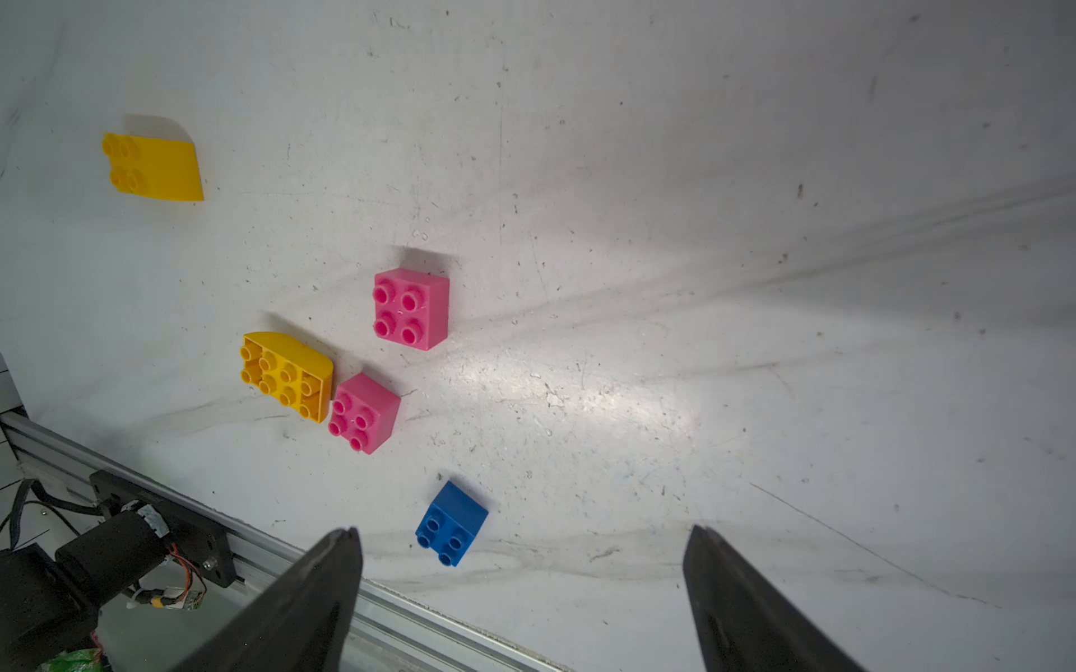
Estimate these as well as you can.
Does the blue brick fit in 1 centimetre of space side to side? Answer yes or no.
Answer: no
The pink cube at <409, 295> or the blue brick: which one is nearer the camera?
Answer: the pink cube
